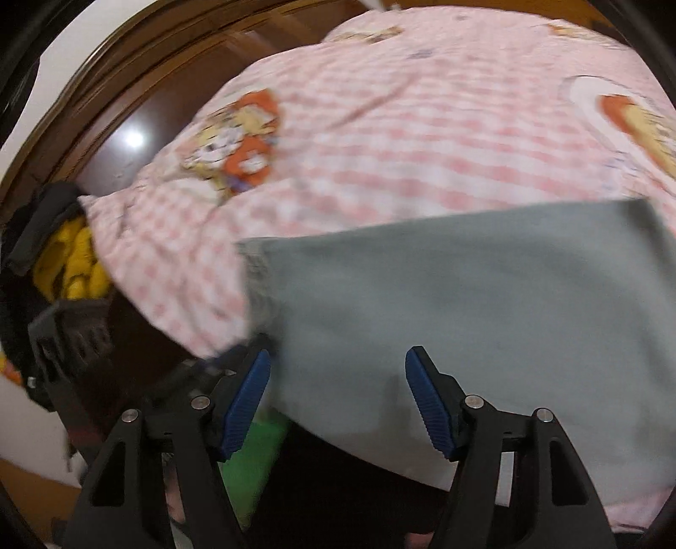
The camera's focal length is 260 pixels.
Please tell me the depth of the surface at (428,275) as seen from the camera.
1) 3.0 centimetres
2) 6.5 centimetres
3) 14.1 centimetres

3) 14.1 centimetres

So how far away from us is the surface at (415,89) in this picture?
1) 36.9 centimetres
2) 24.5 centimetres

2) 24.5 centimetres

Depth comparison between the surface at (126,175) and the surface at (430,461): which is farther?
1) the surface at (126,175)
2) the surface at (430,461)

1) the surface at (126,175)

Tell me how far it is between the surface at (415,89) and the surface at (443,444).
1) 57.1 centimetres
2) 34.7 centimetres

2) 34.7 centimetres

In this picture, how far from the camera is the surface at (364,319)?
1) 28.5 centimetres
2) 15.0 centimetres

2) 15.0 centimetres

Please tell me whether the surface at (527,320) or the surface at (443,444) is farther from the camera.
1) the surface at (443,444)
2) the surface at (527,320)

2) the surface at (527,320)

